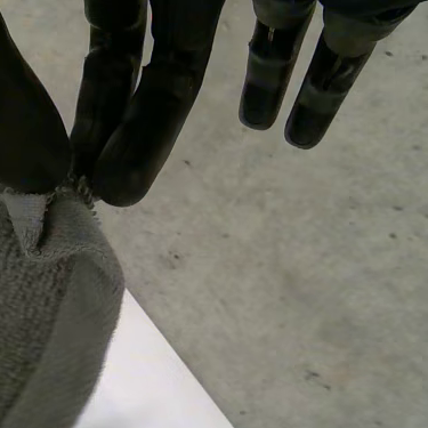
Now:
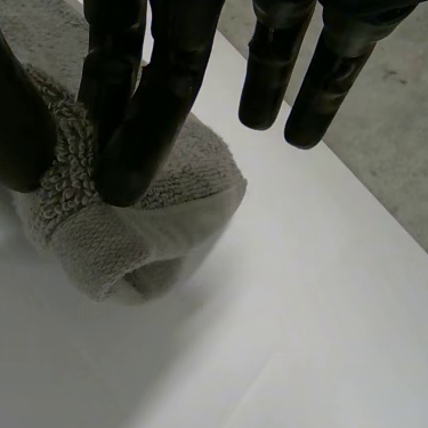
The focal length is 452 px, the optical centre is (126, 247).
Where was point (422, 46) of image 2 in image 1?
[344, 352]
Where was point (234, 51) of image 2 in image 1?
[145, 322]
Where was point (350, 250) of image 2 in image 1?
out of view
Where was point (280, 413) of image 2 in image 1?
out of view
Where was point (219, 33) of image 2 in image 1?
[131, 298]
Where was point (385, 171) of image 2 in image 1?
out of view
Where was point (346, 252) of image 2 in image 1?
out of view
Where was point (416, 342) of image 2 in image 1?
out of view
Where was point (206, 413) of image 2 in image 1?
out of view
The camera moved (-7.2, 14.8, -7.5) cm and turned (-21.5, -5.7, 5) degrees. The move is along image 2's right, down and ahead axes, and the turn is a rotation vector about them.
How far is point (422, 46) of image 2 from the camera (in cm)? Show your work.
Same point in image 1: (344, 352)
Lens distortion: too large to triangulate
Depth by eye ≈ 51.6 cm
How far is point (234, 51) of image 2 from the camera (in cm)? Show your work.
Same point in image 1: (145, 322)
Lens distortion: small
With the camera's turn undone = (145, 322) rotated by (21.5, 5.7, -5) degrees = (190, 146)
Disparity in y = 146 − 51 = 95 px
Pixels from centre = 146 − 247 = -101 px
Depth = (focal length × move down − pixels from centre × move ahead) ÷ disparity = (452 × 14.8 − (-101) × (-7.5)) ÷ 95 = (6689.6 − 757.5) ÷ 95 = 5932.1 ÷ 95 = 62.4 cm
